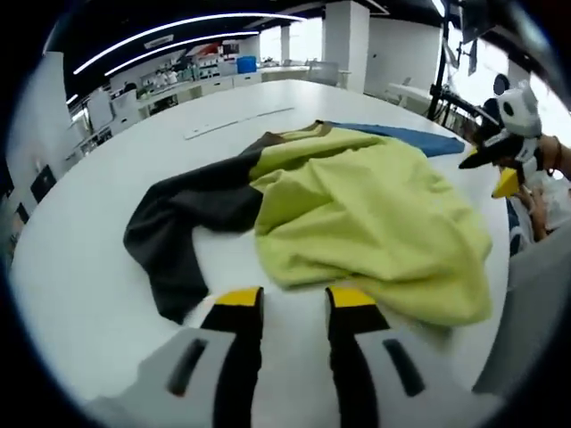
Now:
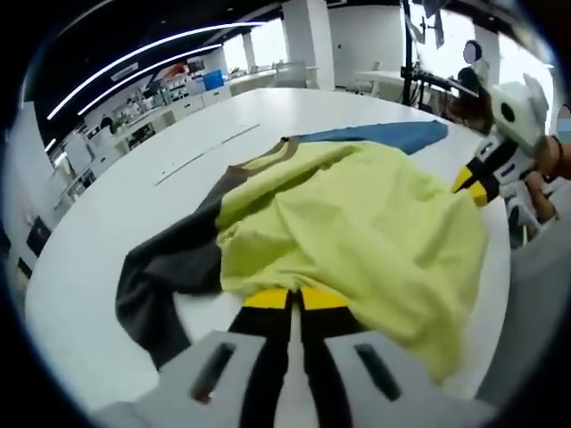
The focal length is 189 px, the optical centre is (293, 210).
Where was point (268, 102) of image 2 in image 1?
[302, 91]
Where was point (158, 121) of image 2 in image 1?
[184, 94]
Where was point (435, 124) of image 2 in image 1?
[454, 140]
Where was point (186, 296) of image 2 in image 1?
[208, 231]
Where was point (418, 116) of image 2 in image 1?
[440, 131]
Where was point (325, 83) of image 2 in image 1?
[354, 89]
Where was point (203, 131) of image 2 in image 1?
[237, 105]
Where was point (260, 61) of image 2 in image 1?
[295, 55]
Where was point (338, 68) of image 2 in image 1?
[370, 76]
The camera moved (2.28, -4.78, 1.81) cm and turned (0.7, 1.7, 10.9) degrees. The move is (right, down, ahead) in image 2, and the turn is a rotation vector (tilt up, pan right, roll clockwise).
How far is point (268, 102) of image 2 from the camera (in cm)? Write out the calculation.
Same point in image 1: (302, 91)
Lens distortion: too large to triangulate
Estimated depth ≈ 64.1 cm
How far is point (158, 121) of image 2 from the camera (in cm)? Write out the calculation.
Same point in image 1: (184, 94)
Lens distortion: too large to triangulate
Estimated depth ≈ 308.5 cm
